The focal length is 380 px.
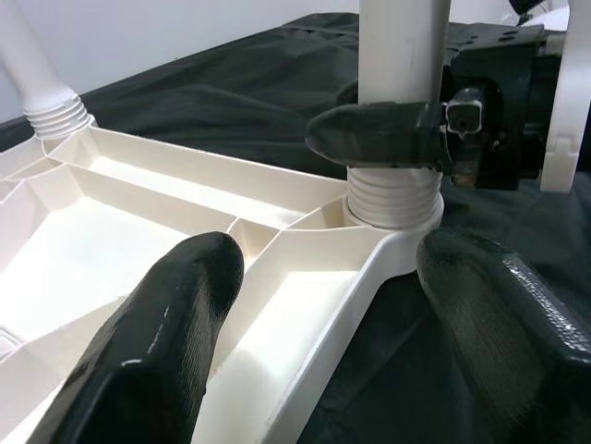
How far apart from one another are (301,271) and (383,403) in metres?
0.077

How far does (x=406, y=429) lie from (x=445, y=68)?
142mm

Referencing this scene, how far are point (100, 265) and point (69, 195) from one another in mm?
87

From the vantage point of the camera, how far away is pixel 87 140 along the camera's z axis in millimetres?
319

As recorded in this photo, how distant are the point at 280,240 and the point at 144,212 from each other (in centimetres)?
11.7

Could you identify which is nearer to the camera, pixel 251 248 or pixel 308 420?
pixel 308 420

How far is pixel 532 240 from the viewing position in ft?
0.688

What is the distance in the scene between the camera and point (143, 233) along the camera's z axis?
0.248m

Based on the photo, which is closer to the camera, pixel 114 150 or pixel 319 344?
pixel 319 344

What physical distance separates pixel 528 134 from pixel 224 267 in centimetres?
11.3

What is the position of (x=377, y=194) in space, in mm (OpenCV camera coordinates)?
(37, -12, 179)

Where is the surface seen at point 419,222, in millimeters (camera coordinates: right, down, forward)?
(60, 1, 185)

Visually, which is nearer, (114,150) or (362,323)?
(362,323)

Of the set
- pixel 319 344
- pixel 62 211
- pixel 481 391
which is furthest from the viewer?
pixel 62 211

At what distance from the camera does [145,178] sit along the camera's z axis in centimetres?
29.9

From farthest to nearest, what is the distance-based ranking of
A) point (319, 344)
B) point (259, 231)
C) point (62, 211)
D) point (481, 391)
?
1. point (62, 211)
2. point (259, 231)
3. point (319, 344)
4. point (481, 391)

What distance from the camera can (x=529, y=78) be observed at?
123 mm

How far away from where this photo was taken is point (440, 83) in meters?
0.155

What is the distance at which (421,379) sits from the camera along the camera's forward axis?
0.512ft

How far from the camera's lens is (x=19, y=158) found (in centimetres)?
29.3

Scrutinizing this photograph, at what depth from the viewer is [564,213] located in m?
0.222

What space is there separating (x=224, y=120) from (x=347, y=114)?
26.3 cm

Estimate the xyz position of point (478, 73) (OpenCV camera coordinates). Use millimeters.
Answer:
(64, -52, 133)
